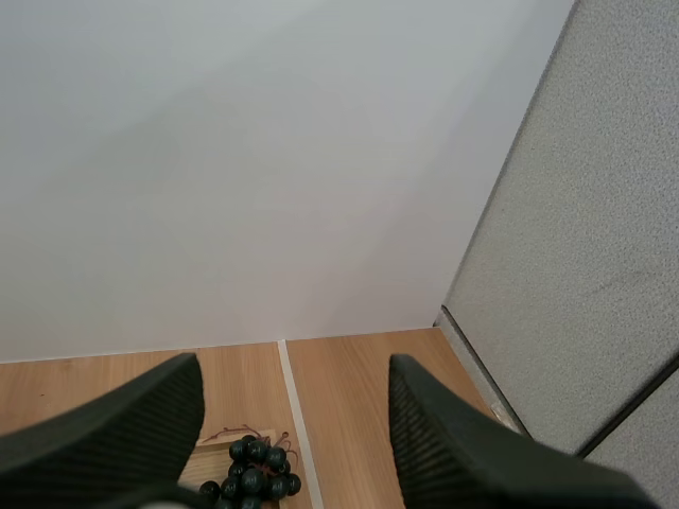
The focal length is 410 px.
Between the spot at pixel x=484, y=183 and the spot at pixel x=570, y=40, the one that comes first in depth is the spot at pixel x=570, y=40.
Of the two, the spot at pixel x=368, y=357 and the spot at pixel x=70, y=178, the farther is the spot at pixel x=368, y=357.
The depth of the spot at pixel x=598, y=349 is 428 millimeters.
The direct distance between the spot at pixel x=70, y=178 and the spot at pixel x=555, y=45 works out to 522 millimeters.
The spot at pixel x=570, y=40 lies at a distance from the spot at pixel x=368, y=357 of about 467 millimeters.
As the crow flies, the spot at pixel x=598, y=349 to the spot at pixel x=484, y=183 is 239 millimeters.
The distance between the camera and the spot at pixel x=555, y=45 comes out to 451 millimeters.
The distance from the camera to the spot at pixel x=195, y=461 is 443 millimeters.
